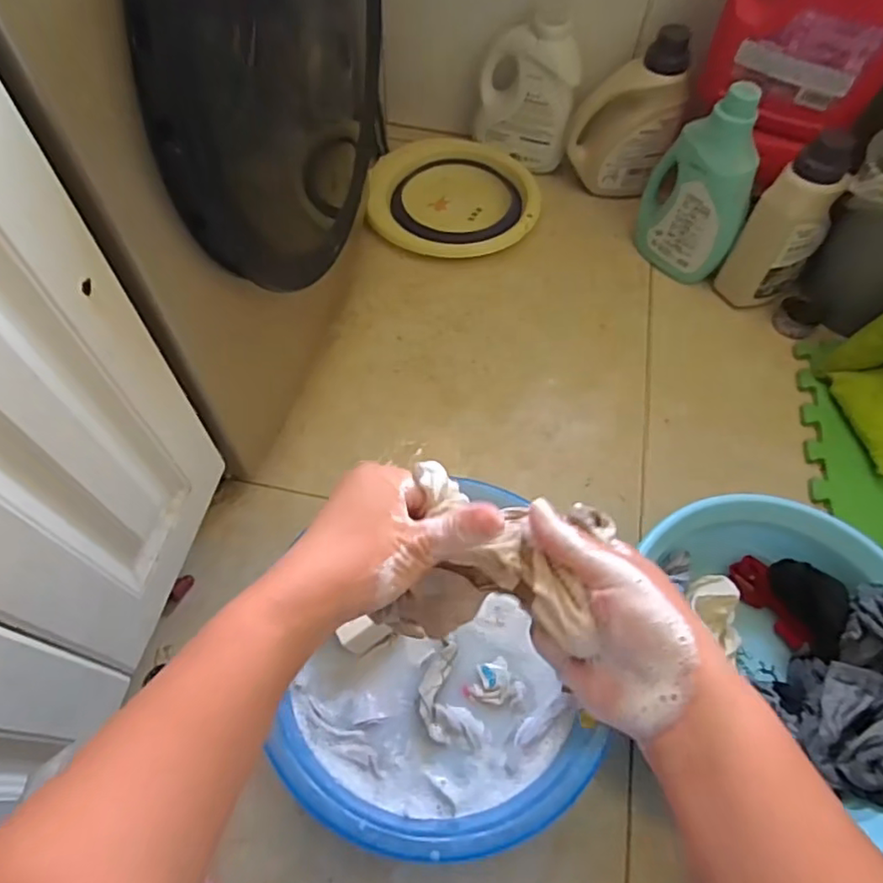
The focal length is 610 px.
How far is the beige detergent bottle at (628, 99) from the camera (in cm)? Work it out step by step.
Edge pixels: (687, 26), (586, 190)
Physical size: about 33.5 cm
Apparent size = sqrt((687 - 586)^2 + (190 - 26)^2) = 193 px
Distance = focal length * physical size / apparent size = 610 * 33.5 / 193 = 105.9 cm
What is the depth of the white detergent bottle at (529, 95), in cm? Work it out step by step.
Edge pixels: (563, 12), (525, 165)
Physical size: about 28.2 cm
Apparent size = sqrt((563 - 525)^2 + (165 - 12)^2) = 158 px
Distance = focal length * physical size / apparent size = 610 * 28.2 / 158 = 108.9 cm
